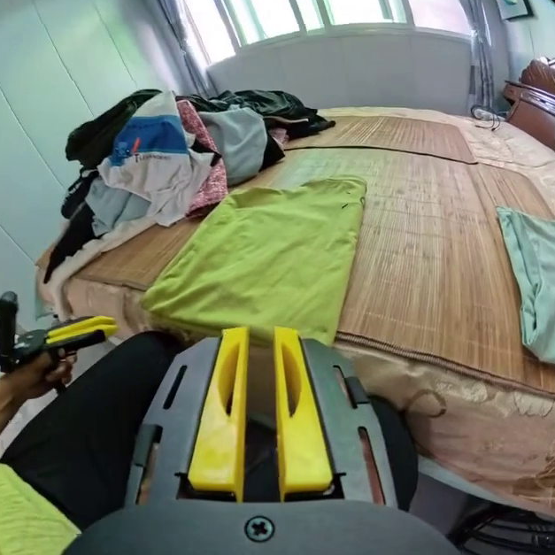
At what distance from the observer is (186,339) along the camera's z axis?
15.86 inches

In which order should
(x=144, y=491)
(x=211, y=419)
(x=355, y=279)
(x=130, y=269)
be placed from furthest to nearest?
(x=130, y=269), (x=355, y=279), (x=211, y=419), (x=144, y=491)

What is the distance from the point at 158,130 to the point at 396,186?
703 mm

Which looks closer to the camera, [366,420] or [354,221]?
[366,420]

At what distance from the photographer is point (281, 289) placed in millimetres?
364

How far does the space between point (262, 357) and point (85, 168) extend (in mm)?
1131

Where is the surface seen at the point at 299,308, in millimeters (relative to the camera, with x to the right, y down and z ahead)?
(30, 41, 331)

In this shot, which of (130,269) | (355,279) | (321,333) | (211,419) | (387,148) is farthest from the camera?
(387,148)

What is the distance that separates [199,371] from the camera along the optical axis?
0.09 m

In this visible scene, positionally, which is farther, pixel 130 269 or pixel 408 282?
pixel 130 269

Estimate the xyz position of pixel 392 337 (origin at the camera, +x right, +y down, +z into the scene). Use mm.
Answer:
(142, 68, 279)

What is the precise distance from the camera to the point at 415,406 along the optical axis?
0.23 metres

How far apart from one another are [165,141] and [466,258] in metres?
0.84

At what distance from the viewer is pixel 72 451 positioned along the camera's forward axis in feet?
0.61

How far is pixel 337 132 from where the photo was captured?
102.6cm

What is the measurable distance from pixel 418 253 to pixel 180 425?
1.408 feet

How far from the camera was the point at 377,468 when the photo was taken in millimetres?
52

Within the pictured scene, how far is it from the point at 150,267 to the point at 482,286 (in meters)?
0.65

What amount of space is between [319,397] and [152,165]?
85.5cm

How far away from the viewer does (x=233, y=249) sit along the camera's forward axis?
46.5cm

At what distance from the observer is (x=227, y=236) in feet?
1.61

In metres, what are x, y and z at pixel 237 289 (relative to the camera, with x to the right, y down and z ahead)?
(-0.061, 0.018, 0.379)

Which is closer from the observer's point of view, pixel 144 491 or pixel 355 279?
pixel 144 491
